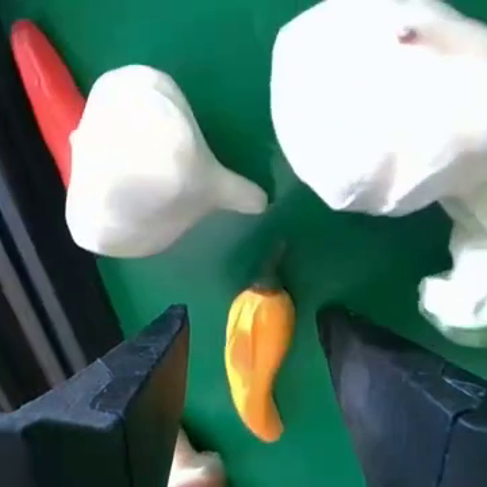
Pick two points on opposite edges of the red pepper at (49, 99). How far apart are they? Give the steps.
True span ≈ 1.2 cm
Endpoints: (32, 107), (78, 89)
Span in the image = √((78 − 32)² + (107 − 89)²) = 49 px
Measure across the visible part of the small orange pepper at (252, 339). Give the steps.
True span ≈ 1.6 cm
Endpoints: (226, 337), (290, 344)
Span in the image = √((290 − 226)² + (344 − 337)²) = 64 px
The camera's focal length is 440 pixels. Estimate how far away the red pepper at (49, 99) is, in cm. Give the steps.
Distance from the camera = focal length × true span / span in the image = 440 × 1.2 / 49 = 10.8 cm
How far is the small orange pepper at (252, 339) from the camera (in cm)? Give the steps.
Distance from the camera = focal length × true span / span in the image = 440 × 1.6 / 64 = 11.0 cm
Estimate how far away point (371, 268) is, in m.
0.10
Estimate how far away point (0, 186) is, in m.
0.11
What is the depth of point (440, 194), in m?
0.06
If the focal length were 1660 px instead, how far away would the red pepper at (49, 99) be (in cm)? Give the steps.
Distance from the camera = focal length × true span / span in the image = 1660 × 1.2 / 49 = 40.7 cm
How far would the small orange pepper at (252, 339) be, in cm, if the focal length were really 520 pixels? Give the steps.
Distance from the camera = focal length × true span / span in the image = 520 × 1.6 / 64 = 13.0 cm
